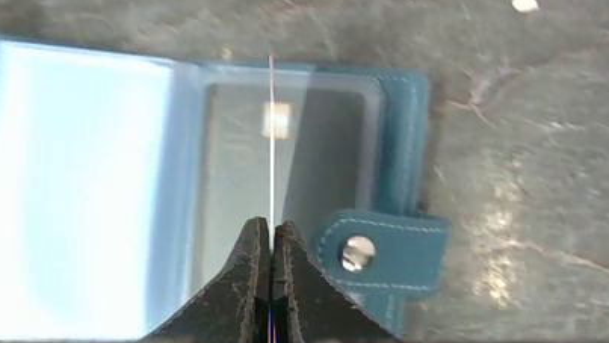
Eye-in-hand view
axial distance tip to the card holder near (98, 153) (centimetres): 4.5
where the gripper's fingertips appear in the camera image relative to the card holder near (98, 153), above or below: below
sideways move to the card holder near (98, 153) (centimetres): 5.6 left
